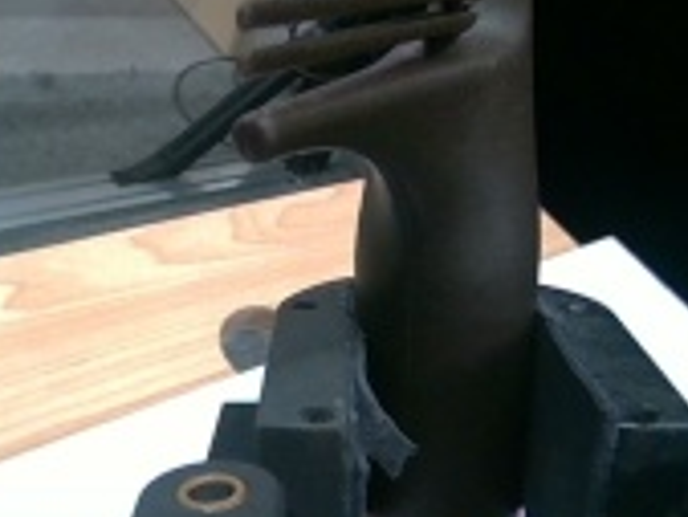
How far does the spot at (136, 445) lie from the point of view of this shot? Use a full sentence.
Seen from the camera, the spot at (136, 445) lies at a depth of 30.3 cm.

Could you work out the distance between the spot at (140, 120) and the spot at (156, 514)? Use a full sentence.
The direct distance between the spot at (140, 120) and the spot at (156, 514) works out to 164.0 cm.

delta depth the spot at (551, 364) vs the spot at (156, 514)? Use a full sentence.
The front-to-back separation from the spot at (156, 514) back to the spot at (551, 364) is 2.2 cm.

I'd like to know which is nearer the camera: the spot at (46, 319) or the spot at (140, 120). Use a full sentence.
The nearer to the camera, of the spot at (46, 319) and the spot at (140, 120), is the spot at (46, 319).

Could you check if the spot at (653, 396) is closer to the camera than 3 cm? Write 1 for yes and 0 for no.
0

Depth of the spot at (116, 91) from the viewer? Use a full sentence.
The spot at (116, 91) sits 167.9 cm from the camera.

